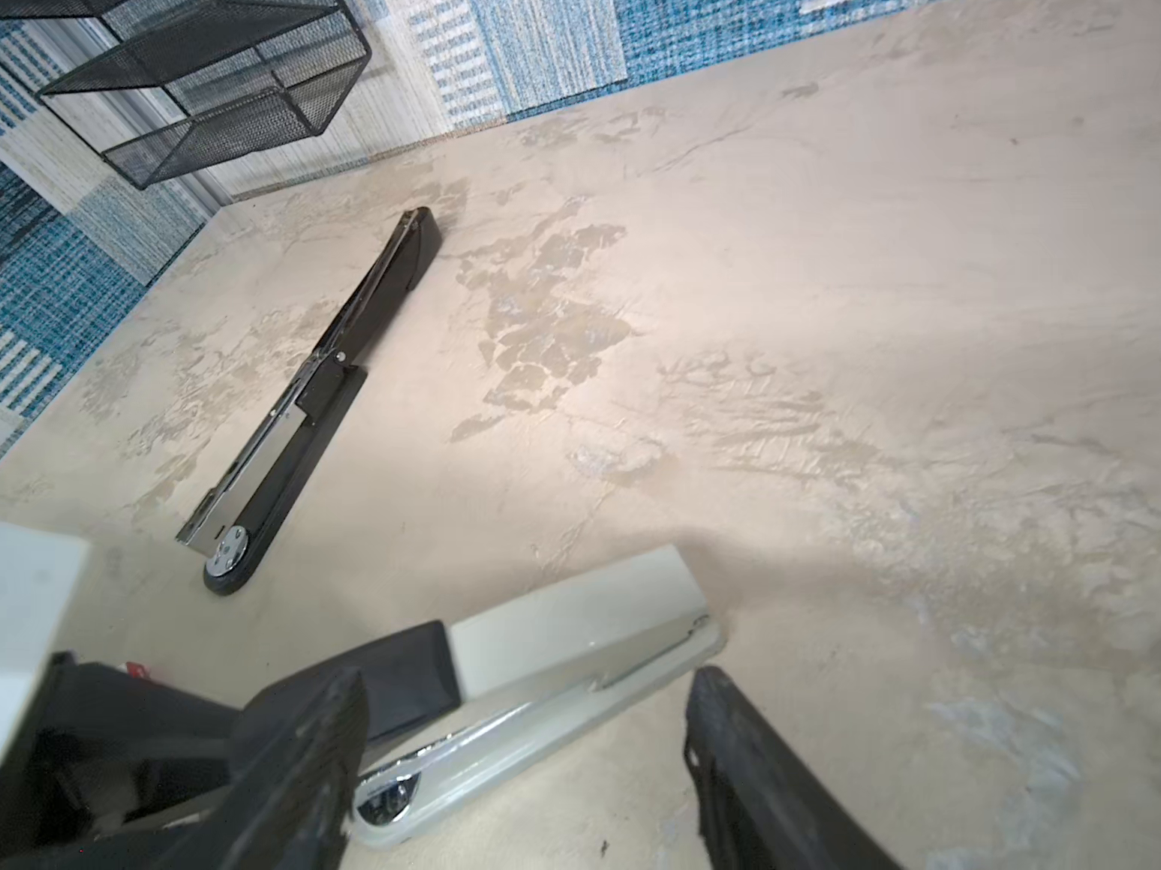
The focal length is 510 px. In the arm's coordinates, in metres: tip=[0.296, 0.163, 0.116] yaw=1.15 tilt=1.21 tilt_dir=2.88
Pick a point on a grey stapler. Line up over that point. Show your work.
Grey stapler: pixel (578, 632)
Spot straight below the gripper: (642, 779)
Gap right in the picture ~ -0.005 m
Gap up in the picture ~ 0.030 m
Picture right, in the arm's axes = (cos(yaw), sin(yaw)) = (cos(1.15), sin(1.15)) = (0.408, 0.913)
Picture up, in the arm's axes = (-sin(yaw), cos(yaw)) = (-0.913, 0.408)
Move = gap right * picture right + gap up * picture up = -0.005 * (0.408, 0.913) + 0.030 * (-0.913, 0.408) = (-0.029, 0.008) m
New position = tip + move = (0.296, 0.163) + (-0.029, 0.008) = (0.267, 0.171) m
Distance to move = sqrt((-0.029)**2 + 0.008**2) = 0.030 m
Lined up before moving (within 0.02 m)? 0.030 >= 0.02, so no
